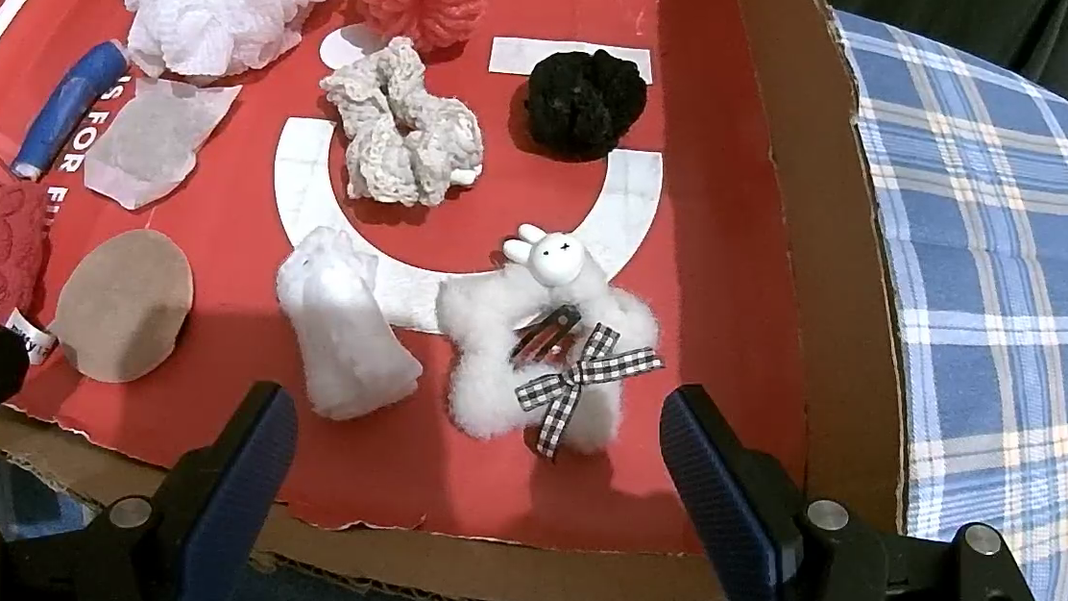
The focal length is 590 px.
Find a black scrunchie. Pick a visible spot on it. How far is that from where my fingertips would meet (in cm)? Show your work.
Where the fingertips would meet: at (479, 400), depth ~ 12.9 cm
Black scrunchie: at (583, 98), depth ~ 18.3 cm
Forward = object depth - fingertip depth = 18.3 - 12.9 = 5.4 cm
Right of the fingertips ~ 3.4 cm
Down from the fingertips ~ -8.0 cm
Distance = sqrt(forward**2 + right**2 + down**2) = sqrt(5.4**2 + 3.4**2 + (-8.0)**2) = 10.2 cm
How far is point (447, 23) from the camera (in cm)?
20.5
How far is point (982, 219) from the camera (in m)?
0.187
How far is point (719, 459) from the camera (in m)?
0.083
